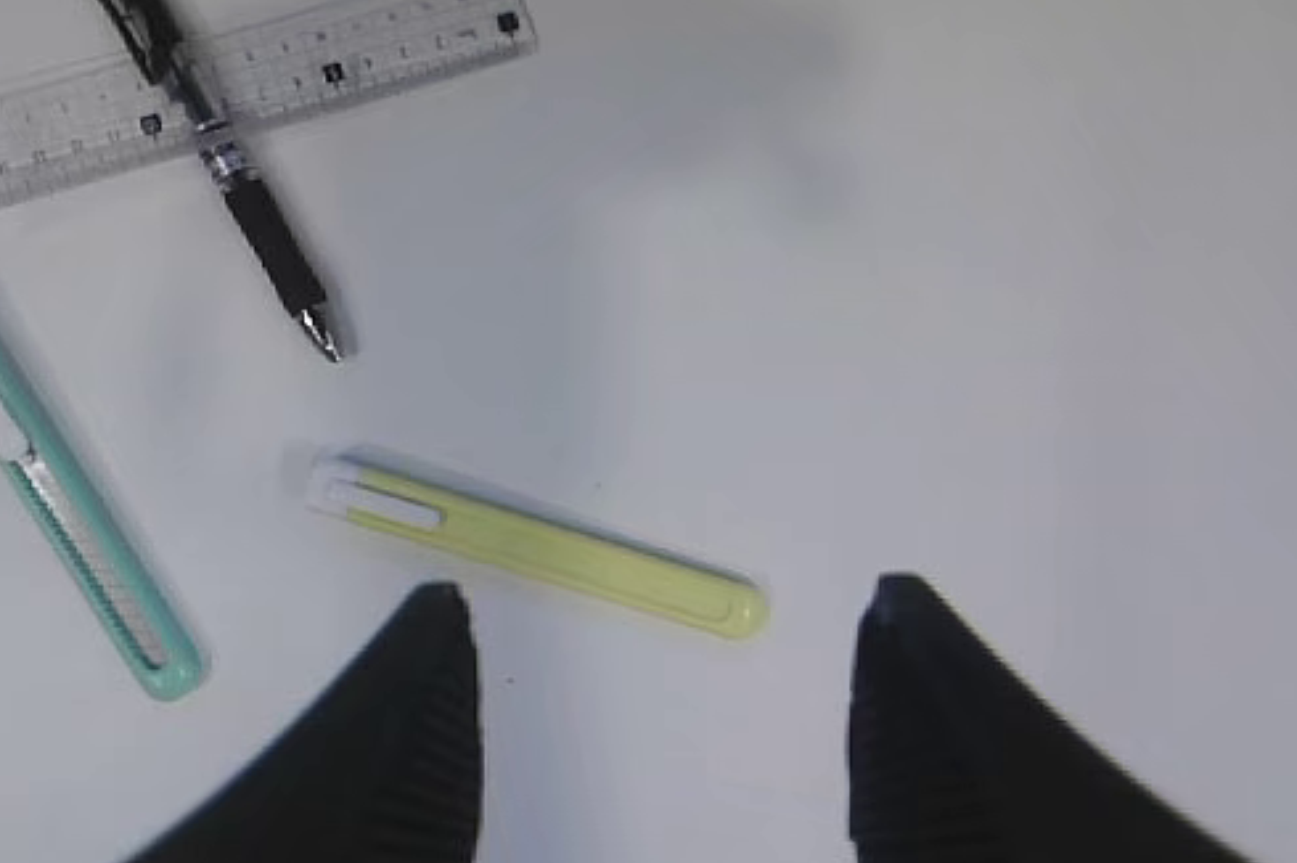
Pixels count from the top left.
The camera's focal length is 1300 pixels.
Any idea how wide the yellow knife at (536, 546) is? (in cm) Leave out the unit. -> 1.7
How long would the yellow knife at (536, 546) be if I held it up to a ruler? (in cm) Leave out the unit. -> 12.9
Please tell me the depth of the yellow knife at (536, 546) as seen from the camera. (in cm) Leave out the unit. -> 35.2
